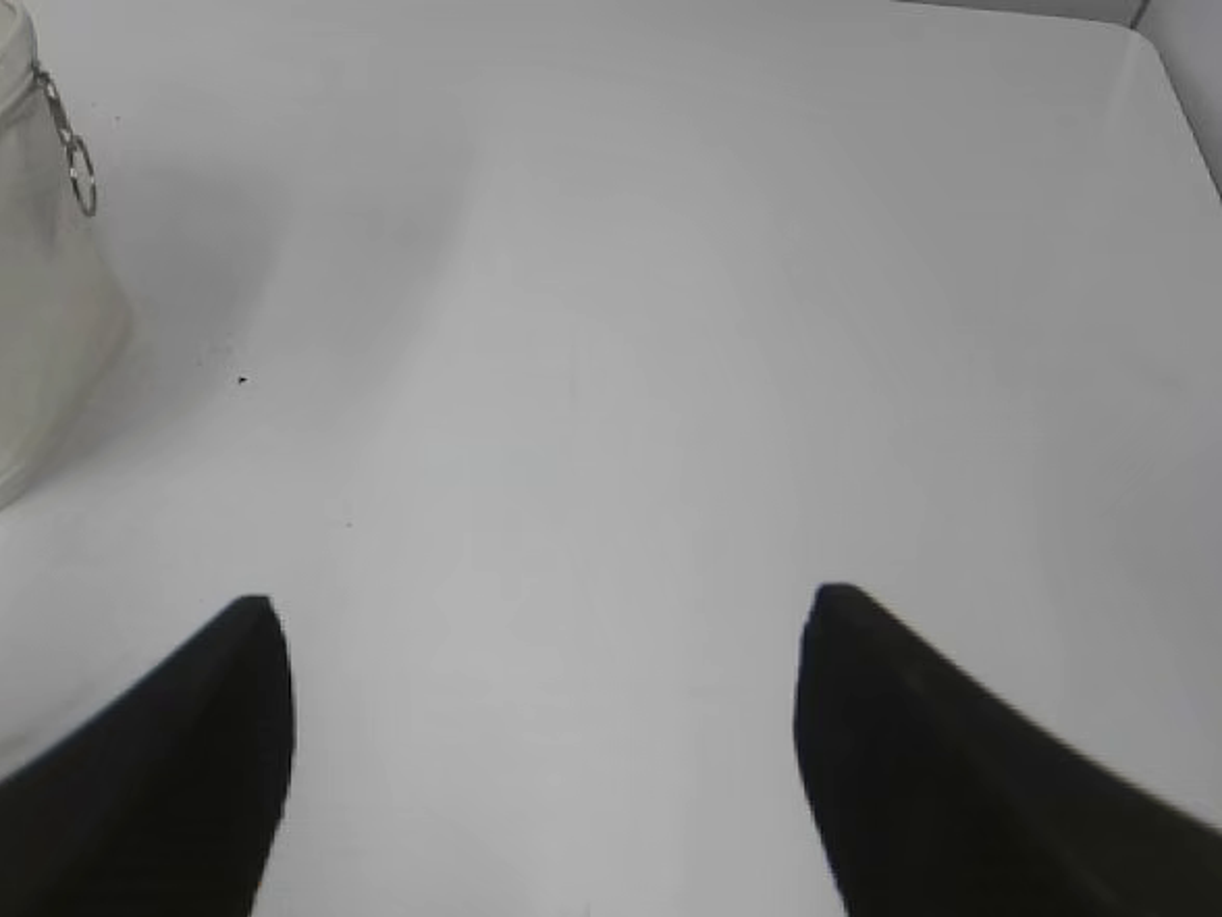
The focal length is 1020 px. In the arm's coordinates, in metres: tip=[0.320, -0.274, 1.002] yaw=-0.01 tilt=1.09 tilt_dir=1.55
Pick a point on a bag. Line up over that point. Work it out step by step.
Bag: at (9, 310)
Spot straight below the gripper: below the picture
Gap right in the picture ≈ -0.178 m
Gap up in the picture ≈ 0.205 m
Picture right, in the arm's axes = (cos(yaw), sin(yaw)) = (cos(-0.01), sin(-0.01)) = (1.000, -0.010)
Picture up, in the arm's axes = (-sin(yaw), cos(yaw)) = (0.010, 1.000)
Move = gap right · picture right + gap up · picture up = -0.178 · (1.000, -0.010) + 0.205 · (0.010, 1.000) = (-0.176, 0.207) m
Target = tip + move = (0.320, -0.274) + (-0.176, 0.207) = (0.144, -0.067) m
Length of the move = √((-0.176)² + 0.207²) = 0.272 m
Already lined up (within 0.02 m)? 0.272 ≥ 0.02, so no
